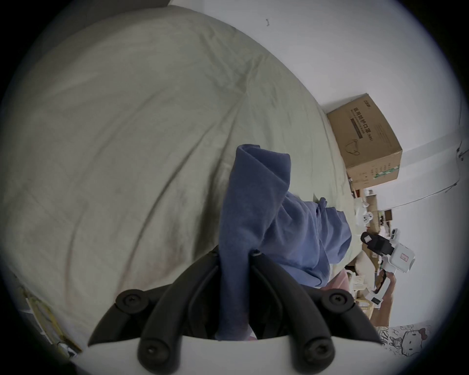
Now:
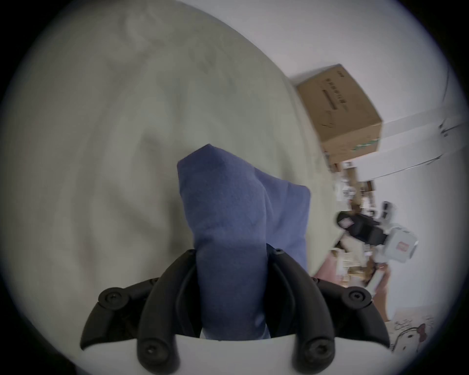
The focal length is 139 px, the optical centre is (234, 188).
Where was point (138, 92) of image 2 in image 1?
[239, 110]
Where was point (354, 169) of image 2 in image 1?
[374, 197]
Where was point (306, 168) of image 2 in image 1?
[333, 188]
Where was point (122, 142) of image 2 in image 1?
[236, 142]
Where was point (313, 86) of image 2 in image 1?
[342, 115]
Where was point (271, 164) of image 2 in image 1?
[311, 178]
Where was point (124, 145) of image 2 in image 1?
[238, 144]
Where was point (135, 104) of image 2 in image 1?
[239, 118]
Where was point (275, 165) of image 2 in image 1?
[313, 180]
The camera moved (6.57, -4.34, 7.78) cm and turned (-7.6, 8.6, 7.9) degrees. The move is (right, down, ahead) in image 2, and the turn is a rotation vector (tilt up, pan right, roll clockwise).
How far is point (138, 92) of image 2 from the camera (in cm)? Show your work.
Match in image 1: (239, 110)
Lens distortion: too large to triangulate
Depth ≈ 10.4 cm
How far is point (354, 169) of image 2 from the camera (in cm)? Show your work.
Match in image 1: (374, 197)
Lens distortion: too large to triangulate
Depth ≈ 136.7 cm
